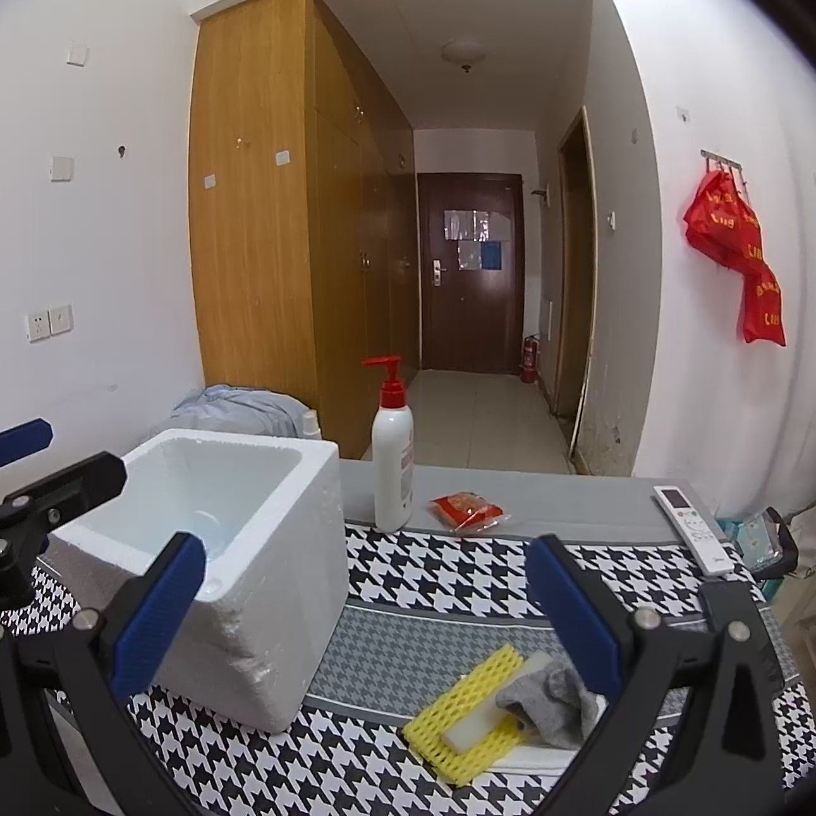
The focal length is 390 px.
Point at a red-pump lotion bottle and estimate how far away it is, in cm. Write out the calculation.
Position in the image: (393, 462)
Endpoints: (370, 445), (413, 442)
Apparent size = √((413 - 370)² + (445 - 442)²) = 43 px
Actual size ≈ 4.8 cm
Distance from the camera = focal length × actual size / apparent size = 390 × 4.8 / 43 = 43.5 cm
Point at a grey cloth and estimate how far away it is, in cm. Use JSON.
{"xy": [554, 696], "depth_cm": 18.7}
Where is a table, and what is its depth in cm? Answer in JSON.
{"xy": [541, 494], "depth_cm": 48.7}
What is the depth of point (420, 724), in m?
0.205
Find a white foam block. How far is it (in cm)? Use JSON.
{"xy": [491, 709], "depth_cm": 20.3}
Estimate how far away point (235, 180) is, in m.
1.299
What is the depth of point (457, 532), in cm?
41.2
